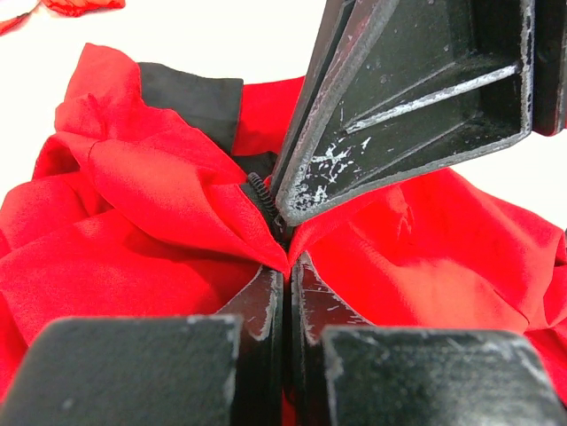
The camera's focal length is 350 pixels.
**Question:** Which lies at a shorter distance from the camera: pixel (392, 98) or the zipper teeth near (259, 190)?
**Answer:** Pixel (392, 98), it seems.

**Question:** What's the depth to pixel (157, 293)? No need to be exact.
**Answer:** 14 cm or so.

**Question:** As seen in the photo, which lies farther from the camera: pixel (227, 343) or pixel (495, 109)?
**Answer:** That's pixel (495, 109).

